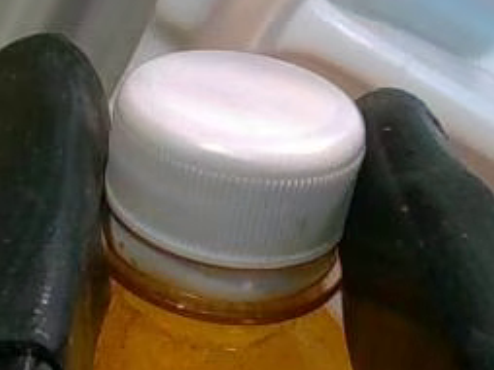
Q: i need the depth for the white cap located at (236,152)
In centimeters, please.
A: 8 centimeters.
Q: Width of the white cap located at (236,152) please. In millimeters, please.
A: 26 millimeters.
